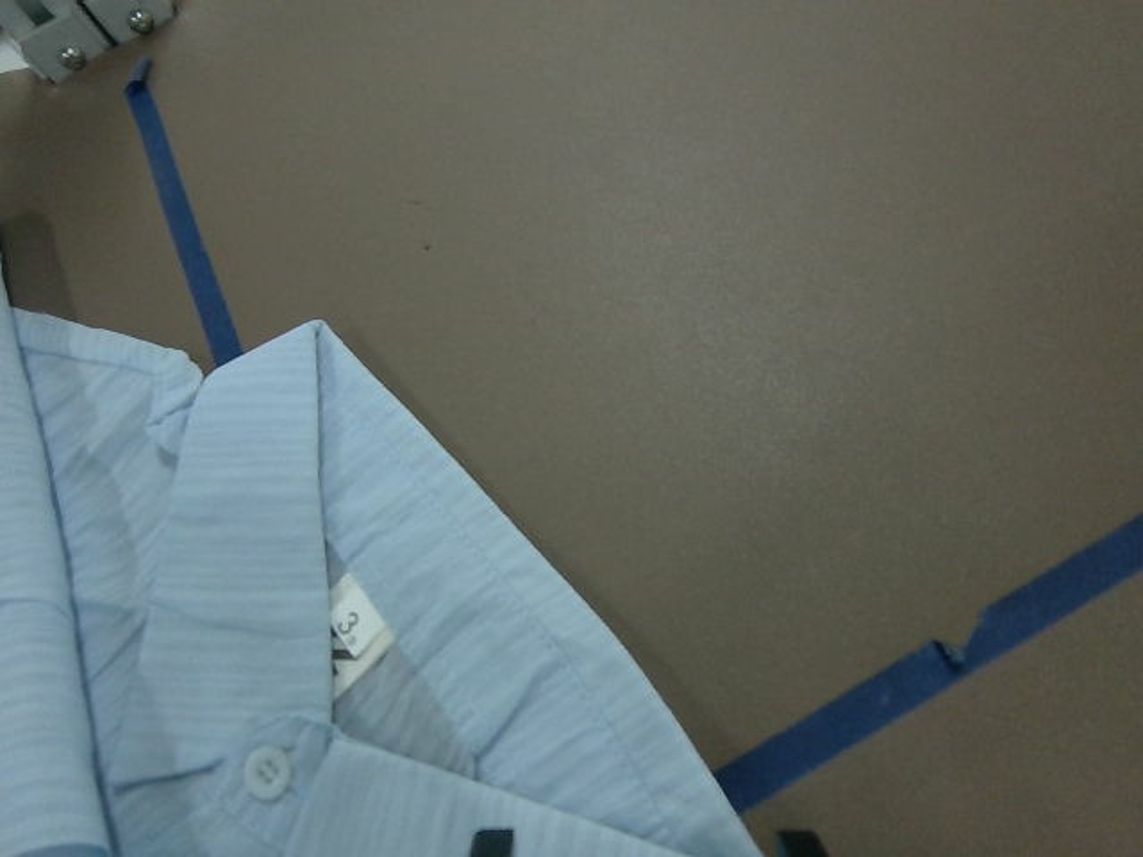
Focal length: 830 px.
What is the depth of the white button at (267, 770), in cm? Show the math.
True span: about 1.2 cm
Endpoints: (267, 747), (267, 800)
Span in the image = 800 - 747 = 53 px
Distance = focal length * true span / span in the image = 830 * 1.2 / 53 = 18.8 cm
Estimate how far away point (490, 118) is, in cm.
29.3
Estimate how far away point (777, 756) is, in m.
0.180
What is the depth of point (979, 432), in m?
0.204
